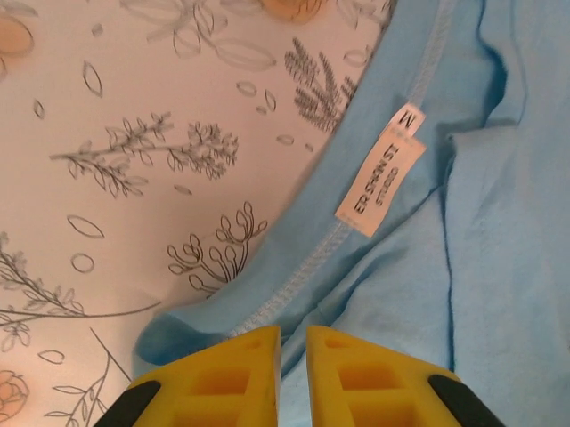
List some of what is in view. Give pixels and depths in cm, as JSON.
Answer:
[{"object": "collar label", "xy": [381, 187], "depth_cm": 13.1}]

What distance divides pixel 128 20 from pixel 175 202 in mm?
58

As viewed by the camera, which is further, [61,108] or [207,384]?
[61,108]

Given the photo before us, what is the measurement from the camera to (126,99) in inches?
4.24

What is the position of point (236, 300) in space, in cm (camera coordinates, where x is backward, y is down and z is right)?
(-11.7, 2.9, -1.7)

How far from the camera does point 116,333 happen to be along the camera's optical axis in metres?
0.111

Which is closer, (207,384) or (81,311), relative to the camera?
(207,384)

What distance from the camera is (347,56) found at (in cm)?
12.5

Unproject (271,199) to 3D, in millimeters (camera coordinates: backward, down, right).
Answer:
(-121, -5, -6)

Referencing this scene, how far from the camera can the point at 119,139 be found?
10.8 centimetres

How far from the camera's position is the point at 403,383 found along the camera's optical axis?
0.063 metres

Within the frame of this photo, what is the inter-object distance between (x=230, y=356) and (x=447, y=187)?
10.3 cm

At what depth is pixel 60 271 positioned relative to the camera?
106 millimetres

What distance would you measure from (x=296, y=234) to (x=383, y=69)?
0.070 metres

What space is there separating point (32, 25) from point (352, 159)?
108 mm

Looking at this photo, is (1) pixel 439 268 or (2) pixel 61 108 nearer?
(2) pixel 61 108

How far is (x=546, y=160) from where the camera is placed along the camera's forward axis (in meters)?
0.151

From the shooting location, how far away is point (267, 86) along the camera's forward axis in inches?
4.67
